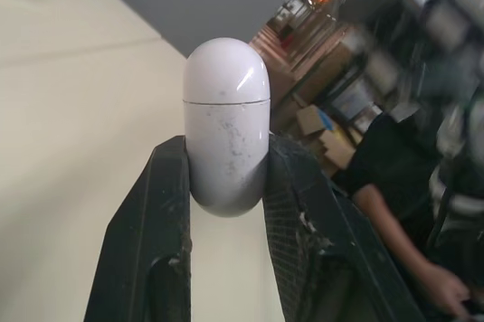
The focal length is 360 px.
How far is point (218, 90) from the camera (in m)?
0.08
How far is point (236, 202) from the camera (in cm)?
8.1
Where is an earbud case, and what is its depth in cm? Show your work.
Position in the image: (227, 125)
Edges: (227, 38), (227, 216)
Apparent size = 216 - 38 = 178 px
True size: about 4.2 cm
Distance from the camera = focal length * true size / apparent size = 360 * 4.2 / 178 = 8.5 cm
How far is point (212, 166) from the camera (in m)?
0.08
